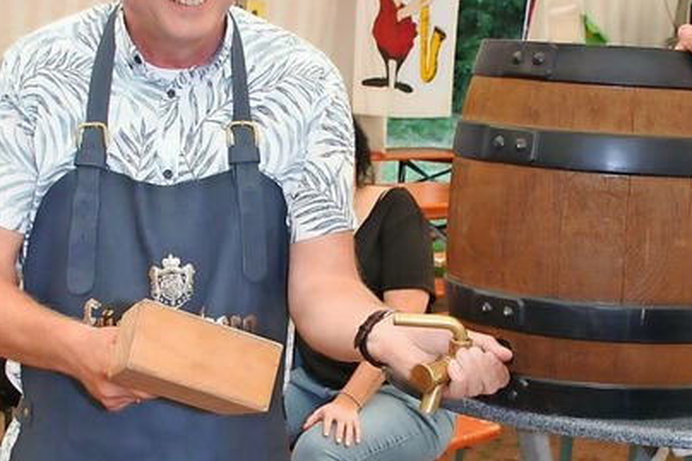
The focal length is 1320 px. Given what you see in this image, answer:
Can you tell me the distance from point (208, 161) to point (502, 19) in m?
8.69

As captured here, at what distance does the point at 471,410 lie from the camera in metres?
1.80

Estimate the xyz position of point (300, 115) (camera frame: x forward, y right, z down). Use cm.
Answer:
(192, -7, -17)

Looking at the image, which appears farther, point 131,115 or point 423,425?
point 423,425

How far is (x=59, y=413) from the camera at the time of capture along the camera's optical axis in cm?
186

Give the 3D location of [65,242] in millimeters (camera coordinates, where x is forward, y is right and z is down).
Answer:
(1824, -383, 16)

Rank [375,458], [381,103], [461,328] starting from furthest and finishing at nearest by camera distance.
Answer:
[381,103] > [375,458] > [461,328]

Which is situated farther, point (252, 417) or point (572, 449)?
point (572, 449)

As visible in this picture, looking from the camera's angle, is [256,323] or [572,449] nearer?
[256,323]

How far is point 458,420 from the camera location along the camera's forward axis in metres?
3.95

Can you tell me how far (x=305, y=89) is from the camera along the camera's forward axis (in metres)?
1.93

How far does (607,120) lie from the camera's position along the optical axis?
5.52 ft

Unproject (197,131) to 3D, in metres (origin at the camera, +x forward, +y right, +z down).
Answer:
(1.87, -0.21, -0.14)

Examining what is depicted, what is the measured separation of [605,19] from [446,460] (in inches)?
260

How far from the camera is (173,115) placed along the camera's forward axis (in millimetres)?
1870

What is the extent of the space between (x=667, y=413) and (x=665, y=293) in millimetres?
168

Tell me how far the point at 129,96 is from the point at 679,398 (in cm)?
86

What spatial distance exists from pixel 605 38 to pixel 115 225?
31.1ft

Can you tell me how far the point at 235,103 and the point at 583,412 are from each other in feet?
2.11

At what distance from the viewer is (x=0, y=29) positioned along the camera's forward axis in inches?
302

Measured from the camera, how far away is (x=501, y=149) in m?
1.75

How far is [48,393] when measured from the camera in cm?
187

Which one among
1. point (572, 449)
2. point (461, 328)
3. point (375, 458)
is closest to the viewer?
point (461, 328)
